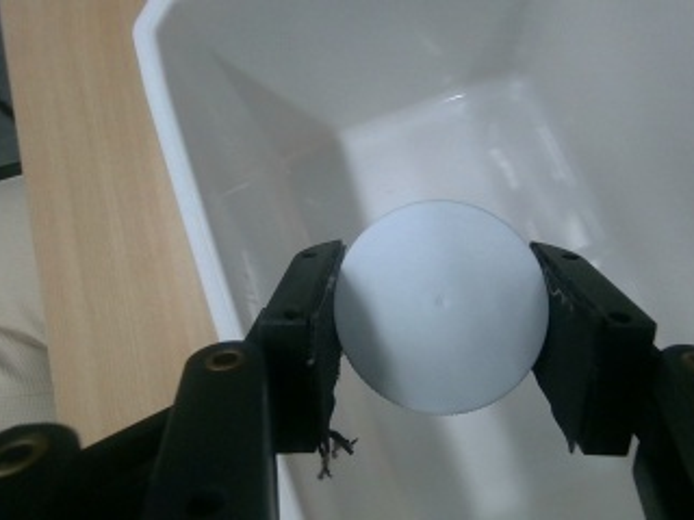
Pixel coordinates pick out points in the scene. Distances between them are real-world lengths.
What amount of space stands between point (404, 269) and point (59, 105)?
0.999ft

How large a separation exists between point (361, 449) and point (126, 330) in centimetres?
14.5

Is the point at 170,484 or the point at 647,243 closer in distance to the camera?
the point at 170,484

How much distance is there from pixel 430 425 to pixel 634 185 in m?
0.154

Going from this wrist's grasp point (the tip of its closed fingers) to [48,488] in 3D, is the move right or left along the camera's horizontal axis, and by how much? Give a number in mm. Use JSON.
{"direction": "left", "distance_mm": 51}

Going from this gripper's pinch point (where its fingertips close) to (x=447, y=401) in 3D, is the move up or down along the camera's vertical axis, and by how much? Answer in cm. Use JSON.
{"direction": "down", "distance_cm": 2.0}

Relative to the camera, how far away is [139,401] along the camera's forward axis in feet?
0.865

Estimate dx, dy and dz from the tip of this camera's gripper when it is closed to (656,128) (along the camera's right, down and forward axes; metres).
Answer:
(0.105, -0.059, 0.067)

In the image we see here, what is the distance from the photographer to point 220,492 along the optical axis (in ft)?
0.163

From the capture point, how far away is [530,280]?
8.8cm

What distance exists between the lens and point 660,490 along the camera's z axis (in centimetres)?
6.2

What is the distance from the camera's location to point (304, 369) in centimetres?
7.5

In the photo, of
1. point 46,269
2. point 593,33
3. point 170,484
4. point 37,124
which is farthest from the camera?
point 37,124

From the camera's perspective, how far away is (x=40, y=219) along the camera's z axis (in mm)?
294

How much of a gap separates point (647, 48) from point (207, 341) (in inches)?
9.68

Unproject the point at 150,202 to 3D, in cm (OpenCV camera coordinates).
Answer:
(-11.4, -3.4, 28.7)

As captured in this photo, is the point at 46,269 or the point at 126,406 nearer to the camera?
the point at 126,406

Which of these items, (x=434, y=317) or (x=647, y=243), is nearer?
(x=434, y=317)

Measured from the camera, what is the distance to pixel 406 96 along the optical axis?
0.269 metres

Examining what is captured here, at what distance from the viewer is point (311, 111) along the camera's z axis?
9.96 inches

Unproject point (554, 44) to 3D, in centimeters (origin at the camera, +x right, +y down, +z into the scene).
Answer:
(10.3, -10.7, 22.5)

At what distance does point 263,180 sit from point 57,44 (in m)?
0.199

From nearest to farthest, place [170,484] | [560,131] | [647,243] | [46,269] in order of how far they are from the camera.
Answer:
[170,484] → [647,243] → [560,131] → [46,269]

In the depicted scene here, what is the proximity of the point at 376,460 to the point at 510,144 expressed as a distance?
0.619 ft

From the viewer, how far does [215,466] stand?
5.3 cm

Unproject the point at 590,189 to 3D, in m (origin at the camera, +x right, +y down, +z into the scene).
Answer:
(0.133, -0.038, 0.246)

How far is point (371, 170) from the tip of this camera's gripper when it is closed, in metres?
0.171
